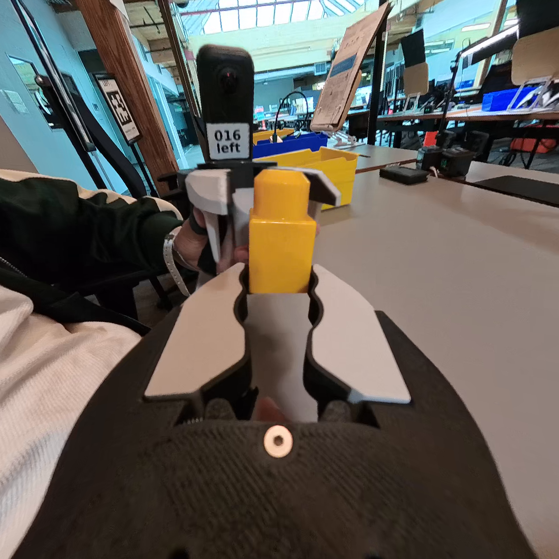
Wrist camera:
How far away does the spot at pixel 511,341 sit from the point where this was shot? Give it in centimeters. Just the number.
21.3
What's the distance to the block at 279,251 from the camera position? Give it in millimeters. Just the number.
112
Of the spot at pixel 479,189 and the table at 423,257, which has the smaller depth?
table at 423,257
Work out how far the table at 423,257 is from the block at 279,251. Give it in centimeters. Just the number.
30.7
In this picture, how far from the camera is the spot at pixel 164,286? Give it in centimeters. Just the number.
152.6
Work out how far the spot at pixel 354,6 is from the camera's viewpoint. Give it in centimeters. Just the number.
479.4
